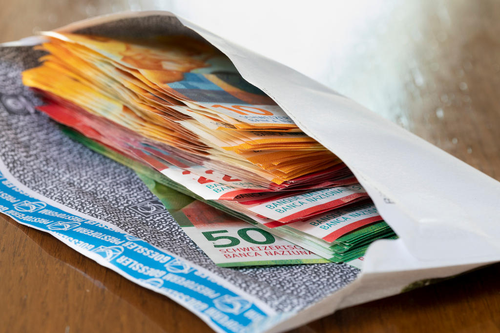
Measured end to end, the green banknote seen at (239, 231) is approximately 12.2 centimetres.
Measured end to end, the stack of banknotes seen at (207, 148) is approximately 15.5 centimetres.
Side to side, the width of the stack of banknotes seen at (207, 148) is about 6.1 centimetres.
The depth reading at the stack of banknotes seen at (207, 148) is 31.6 centimetres.
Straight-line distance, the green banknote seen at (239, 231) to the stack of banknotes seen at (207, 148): 4.0 centimetres.
